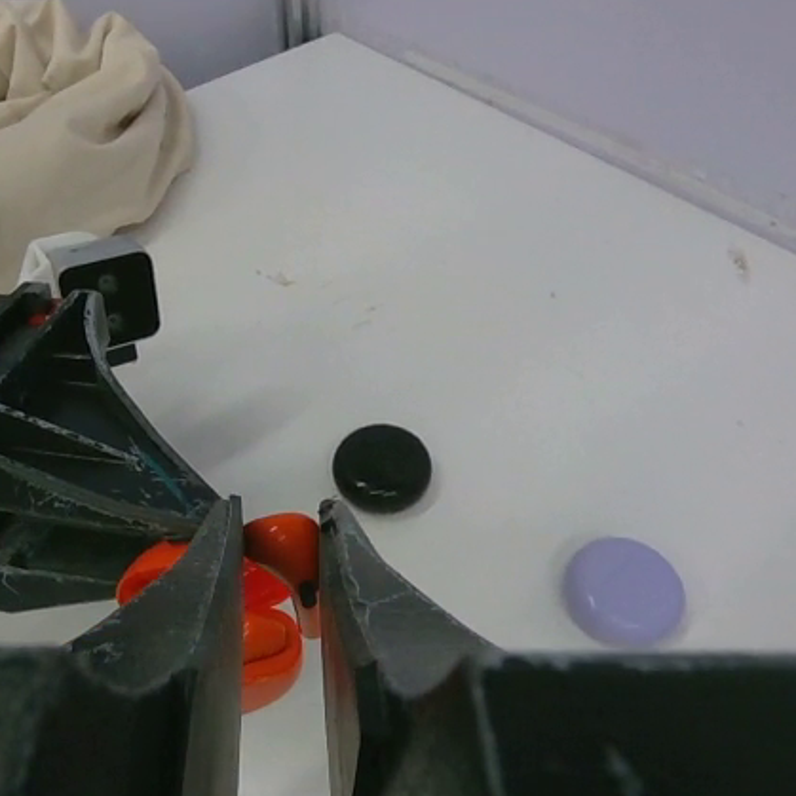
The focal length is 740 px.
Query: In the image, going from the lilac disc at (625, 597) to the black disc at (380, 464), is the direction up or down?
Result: up
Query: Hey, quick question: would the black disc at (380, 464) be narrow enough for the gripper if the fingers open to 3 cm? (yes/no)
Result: No
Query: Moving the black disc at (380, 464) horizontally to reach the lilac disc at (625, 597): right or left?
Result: right
